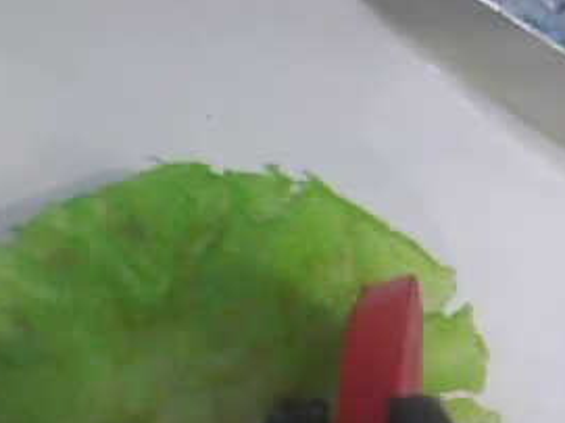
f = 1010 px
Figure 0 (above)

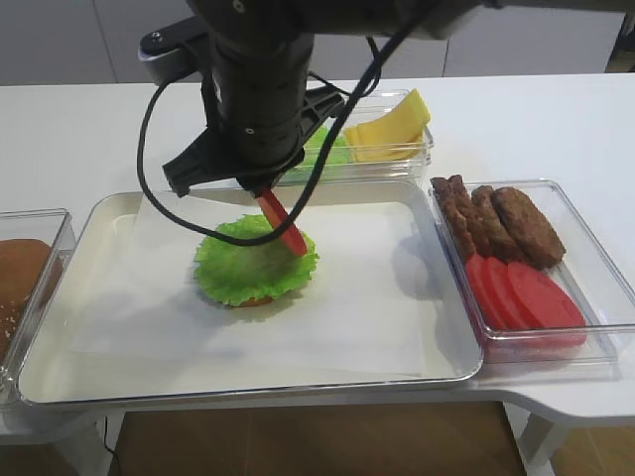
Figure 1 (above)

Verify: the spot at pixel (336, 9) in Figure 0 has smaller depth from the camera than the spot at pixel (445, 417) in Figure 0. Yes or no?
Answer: No
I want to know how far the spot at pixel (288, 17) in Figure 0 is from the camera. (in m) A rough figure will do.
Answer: 0.23m
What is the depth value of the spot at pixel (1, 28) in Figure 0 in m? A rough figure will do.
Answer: 0.22m
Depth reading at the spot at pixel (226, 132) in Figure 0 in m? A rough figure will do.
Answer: 0.22m
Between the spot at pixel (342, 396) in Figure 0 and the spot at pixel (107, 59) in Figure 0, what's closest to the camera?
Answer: The spot at pixel (342, 396) in Figure 0
